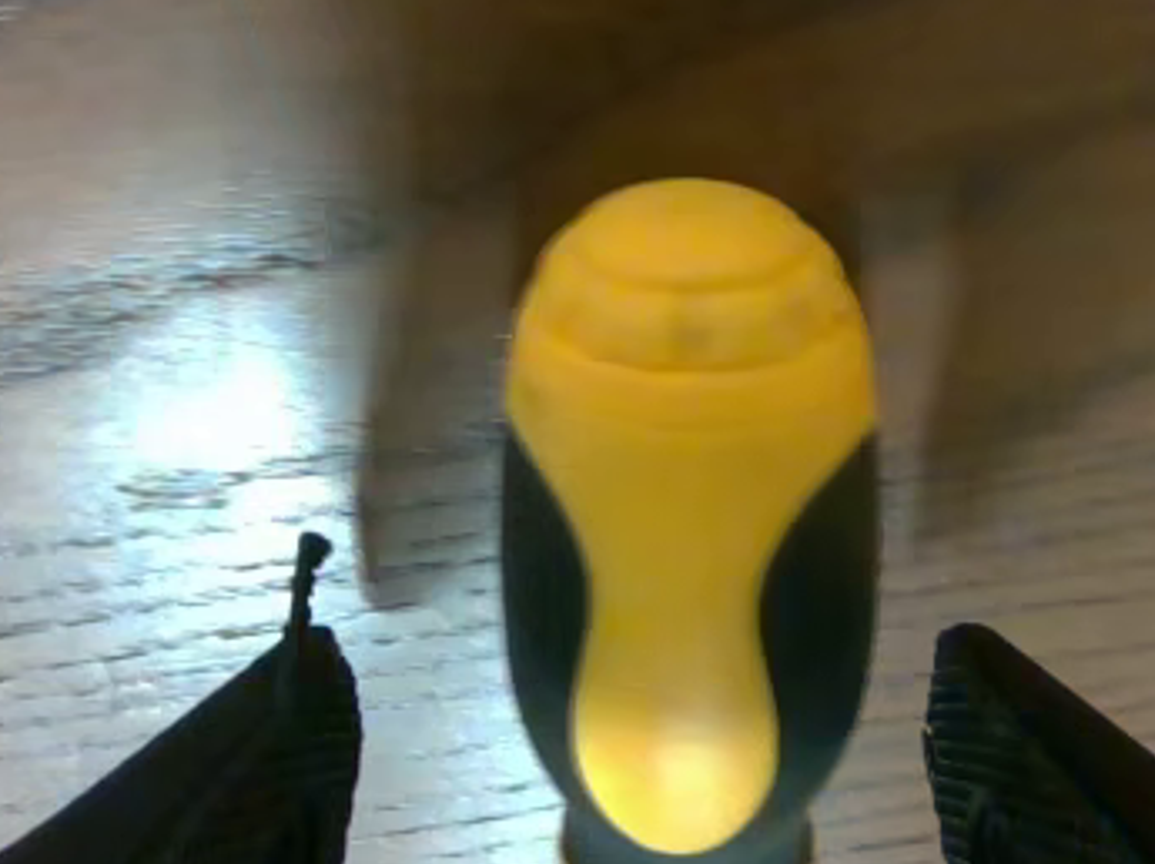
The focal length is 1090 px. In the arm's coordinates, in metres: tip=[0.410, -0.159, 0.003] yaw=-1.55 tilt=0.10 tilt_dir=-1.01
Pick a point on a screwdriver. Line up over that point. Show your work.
Screwdriver: at (687, 544)
Where the gripper would land: (634, 716)
Error right in the image ≈ 0.003 m
Error up in the image ≈ 0.029 m
Image right, in the arm's axes = (cos(yaw), sin(yaw)) = (cos(-1.55), sin(-1.55)) = (0.021, -1.000)
Image up, in the arm's axes = (-sin(yaw), cos(yaw)) = (1.000, 0.021)
Move = error right * image right + error up * image up = 0.003 * (0.021, -1.000) + 0.029 * (1.000, 0.021) = (0.029, -0.002) m
Goal = tip + move = (0.410, -0.159) + (0.029, -0.002) = (0.439, -0.161) m
Distance to move = sqrt(0.029^2 + (-0.002)^2) = 0.029 m
Lined up to begin with (within 0.02 m)? 0.029 >= 0.02, so no
